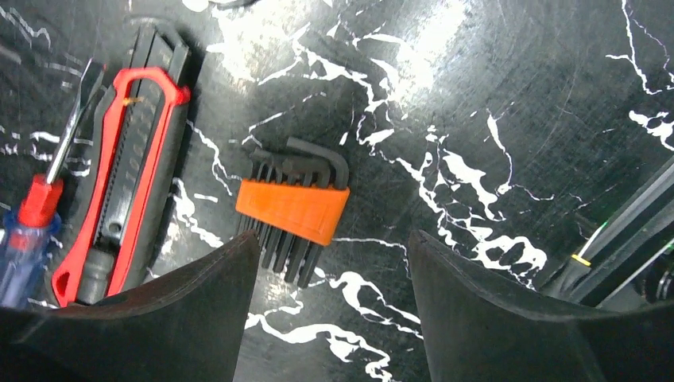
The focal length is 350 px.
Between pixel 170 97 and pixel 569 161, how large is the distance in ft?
0.615

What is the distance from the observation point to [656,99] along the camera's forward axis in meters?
0.160

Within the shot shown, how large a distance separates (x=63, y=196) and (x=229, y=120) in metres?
0.093

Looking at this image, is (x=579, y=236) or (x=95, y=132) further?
(x=579, y=236)

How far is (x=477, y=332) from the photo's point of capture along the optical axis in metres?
0.078

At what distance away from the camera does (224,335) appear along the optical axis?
0.341 feet

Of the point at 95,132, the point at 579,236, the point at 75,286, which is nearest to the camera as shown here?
the point at 95,132

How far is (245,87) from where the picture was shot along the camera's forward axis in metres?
0.150

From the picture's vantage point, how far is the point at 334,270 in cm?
19.2

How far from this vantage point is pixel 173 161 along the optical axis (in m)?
0.155

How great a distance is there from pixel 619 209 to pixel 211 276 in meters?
0.208

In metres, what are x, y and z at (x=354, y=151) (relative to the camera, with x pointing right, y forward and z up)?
(0.008, 0.164, 0.020)

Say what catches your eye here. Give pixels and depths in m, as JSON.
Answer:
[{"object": "blue screwdriver", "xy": [32, 226], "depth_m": 0.155}, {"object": "red utility knife", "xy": [126, 182], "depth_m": 0.154}]

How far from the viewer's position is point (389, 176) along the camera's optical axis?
171 mm

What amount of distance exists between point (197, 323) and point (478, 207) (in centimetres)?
14.6

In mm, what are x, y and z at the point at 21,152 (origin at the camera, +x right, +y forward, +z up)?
(-146, 158, 19)

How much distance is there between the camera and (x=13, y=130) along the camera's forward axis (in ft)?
0.504

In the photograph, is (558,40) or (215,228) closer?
(558,40)
